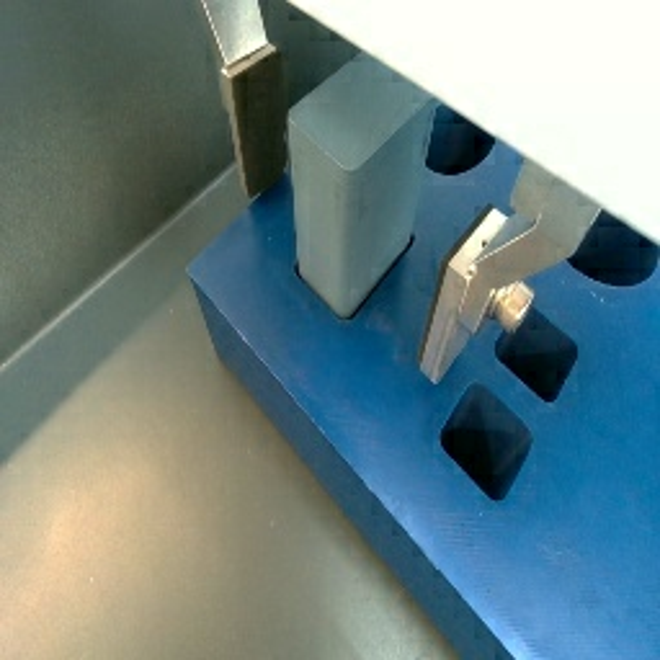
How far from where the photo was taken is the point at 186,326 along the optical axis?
0.660 feet

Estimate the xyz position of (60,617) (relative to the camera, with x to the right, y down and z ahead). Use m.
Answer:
(-0.099, 0.081, 0.150)

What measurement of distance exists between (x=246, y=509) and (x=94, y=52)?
0.167 metres

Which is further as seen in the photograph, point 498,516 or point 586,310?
point 586,310

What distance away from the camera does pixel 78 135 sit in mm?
186

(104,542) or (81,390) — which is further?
(81,390)

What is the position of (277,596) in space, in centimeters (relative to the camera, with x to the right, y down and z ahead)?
(-1.7, 7.7, 15.3)

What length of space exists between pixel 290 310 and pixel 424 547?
2.83 inches

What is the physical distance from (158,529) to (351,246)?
0.389ft

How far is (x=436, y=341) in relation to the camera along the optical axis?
118 mm

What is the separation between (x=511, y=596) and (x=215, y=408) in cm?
12.9

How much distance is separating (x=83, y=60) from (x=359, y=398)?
0.167 m

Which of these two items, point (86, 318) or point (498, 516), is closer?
point (498, 516)

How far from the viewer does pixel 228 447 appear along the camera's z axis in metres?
0.177

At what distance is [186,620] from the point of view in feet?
0.492

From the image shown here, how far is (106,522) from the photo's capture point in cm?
16.4

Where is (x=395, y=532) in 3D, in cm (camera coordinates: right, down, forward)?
(2.3, 4.7, 12.5)

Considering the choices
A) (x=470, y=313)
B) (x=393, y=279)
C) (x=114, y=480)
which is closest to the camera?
(x=470, y=313)

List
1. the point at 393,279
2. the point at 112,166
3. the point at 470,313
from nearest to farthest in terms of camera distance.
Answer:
the point at 470,313 → the point at 393,279 → the point at 112,166

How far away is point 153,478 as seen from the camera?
17.1 cm

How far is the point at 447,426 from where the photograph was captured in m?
0.135

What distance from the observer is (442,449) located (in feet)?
0.422

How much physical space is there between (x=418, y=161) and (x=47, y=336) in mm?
188
